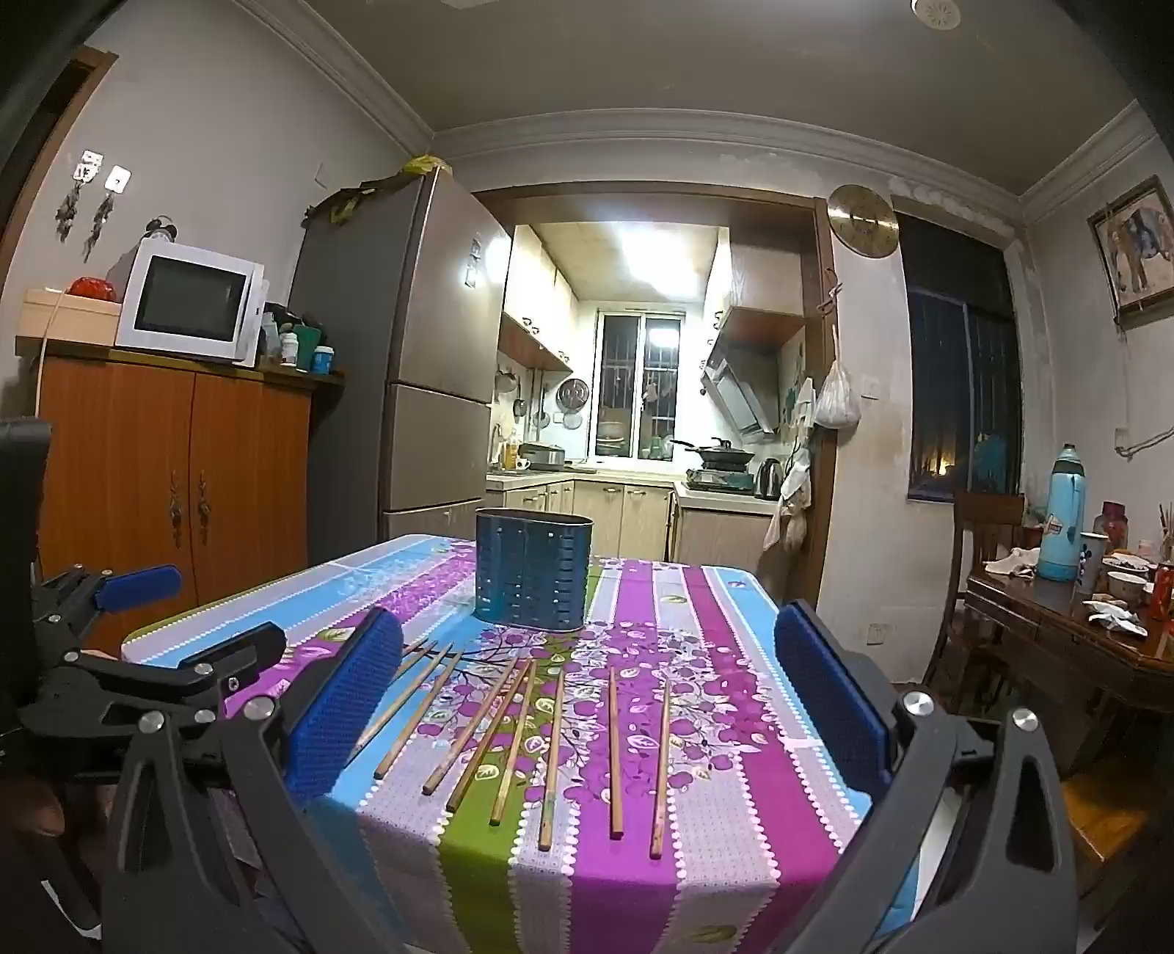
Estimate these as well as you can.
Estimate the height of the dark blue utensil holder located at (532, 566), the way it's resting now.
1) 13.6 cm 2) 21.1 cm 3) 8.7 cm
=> 1
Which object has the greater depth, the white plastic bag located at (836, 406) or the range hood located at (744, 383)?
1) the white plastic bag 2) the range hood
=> 2
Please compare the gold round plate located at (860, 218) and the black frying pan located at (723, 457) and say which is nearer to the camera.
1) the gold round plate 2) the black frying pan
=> 1
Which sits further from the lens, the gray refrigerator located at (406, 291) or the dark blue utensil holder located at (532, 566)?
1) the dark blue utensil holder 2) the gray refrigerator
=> 2
